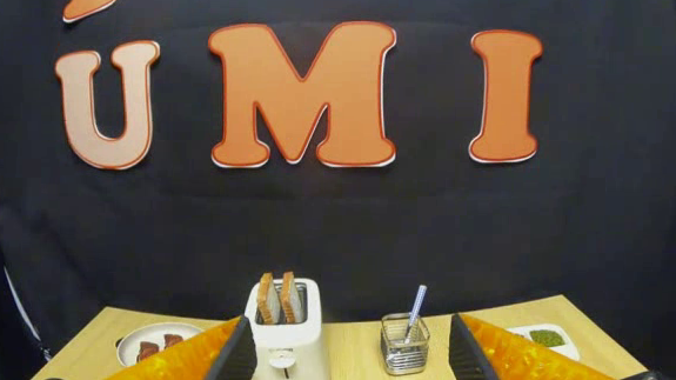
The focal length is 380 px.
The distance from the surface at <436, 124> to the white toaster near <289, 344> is 51.1 centimeters.
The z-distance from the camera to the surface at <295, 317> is 59.3 centimeters.
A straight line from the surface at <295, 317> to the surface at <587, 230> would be 66.9 centimeters long.
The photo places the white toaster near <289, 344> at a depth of 50.5 centimeters.
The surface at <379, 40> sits 66.9 centimeters from the camera.
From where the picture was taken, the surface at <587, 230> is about 75.1 centimeters away.
